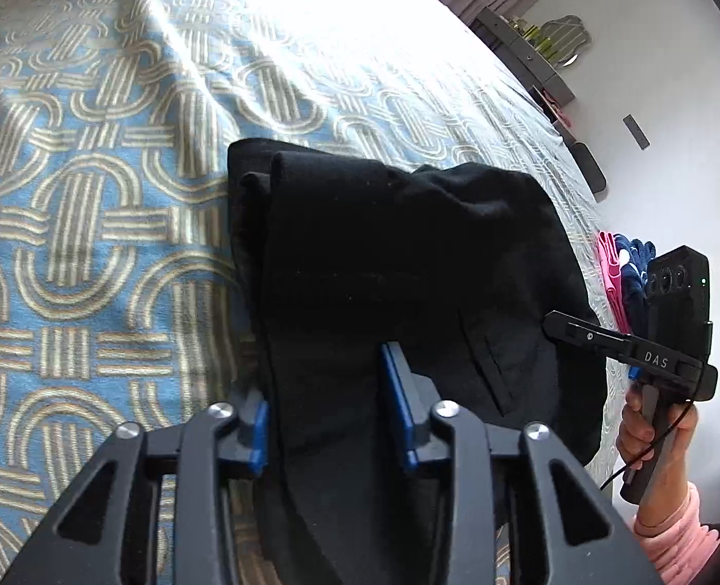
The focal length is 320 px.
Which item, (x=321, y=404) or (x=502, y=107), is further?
(x=502, y=107)

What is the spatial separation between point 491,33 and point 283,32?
2750 mm

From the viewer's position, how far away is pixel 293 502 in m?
0.093

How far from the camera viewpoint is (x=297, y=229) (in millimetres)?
118

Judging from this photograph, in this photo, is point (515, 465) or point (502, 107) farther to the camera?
point (502, 107)

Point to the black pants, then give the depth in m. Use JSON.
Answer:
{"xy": [397, 267], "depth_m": 0.142}

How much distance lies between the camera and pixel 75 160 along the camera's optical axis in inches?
3.96

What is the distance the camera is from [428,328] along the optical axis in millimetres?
157

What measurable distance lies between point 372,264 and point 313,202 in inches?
1.47

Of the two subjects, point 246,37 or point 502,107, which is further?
point 502,107

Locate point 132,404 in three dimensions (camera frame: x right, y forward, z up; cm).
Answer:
(-8.5, 9.1, -4.5)

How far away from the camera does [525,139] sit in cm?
44.8

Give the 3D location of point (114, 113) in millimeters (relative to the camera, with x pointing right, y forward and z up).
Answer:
(-142, 119, 104)

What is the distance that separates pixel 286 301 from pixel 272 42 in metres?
0.245

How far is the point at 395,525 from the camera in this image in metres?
0.102

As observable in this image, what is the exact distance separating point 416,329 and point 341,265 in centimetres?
5.2

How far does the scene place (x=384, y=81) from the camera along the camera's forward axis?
265mm

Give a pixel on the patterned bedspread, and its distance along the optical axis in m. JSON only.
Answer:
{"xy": [65, 257], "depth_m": 0.090}

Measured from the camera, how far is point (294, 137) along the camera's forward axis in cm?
17.9
